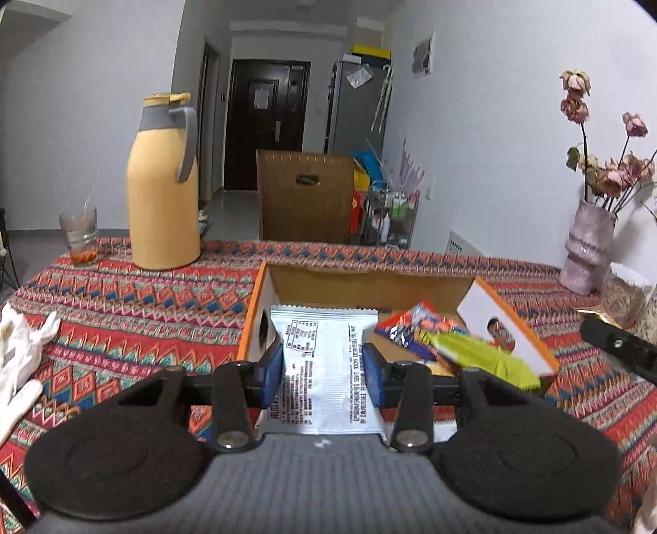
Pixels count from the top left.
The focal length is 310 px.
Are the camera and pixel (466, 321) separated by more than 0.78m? nope
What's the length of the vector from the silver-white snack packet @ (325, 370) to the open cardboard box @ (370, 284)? 0.311m
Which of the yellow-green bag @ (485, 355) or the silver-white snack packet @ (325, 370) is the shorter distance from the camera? the silver-white snack packet
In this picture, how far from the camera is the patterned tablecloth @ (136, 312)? 0.375m
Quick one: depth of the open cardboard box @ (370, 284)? 0.436m
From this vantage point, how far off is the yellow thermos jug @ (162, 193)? 0.447m
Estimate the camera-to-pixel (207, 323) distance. 0.384m
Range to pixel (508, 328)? 0.347m
